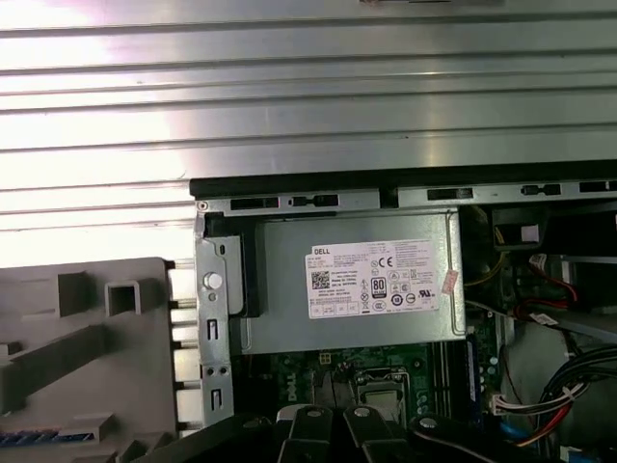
* **farther target (point [113, 117], the moulded grey fixture at [59, 371]):** point [113, 117]
* **deeper object, point [421, 79] vs point [323, 326]:** point [421, 79]
* **viewer distance to point [468, 111]:** 39 cm
* **spatial distance point [592, 37] to the moulded grey fixture at [59, 371]:** 60 cm
* **estimated 3D distance, point [323, 326] to point [137, 215]:** 25 cm
* **point [459, 163] camera range:** 39 cm
* **dist point [468, 111] to point [421, 79]:** 6 cm
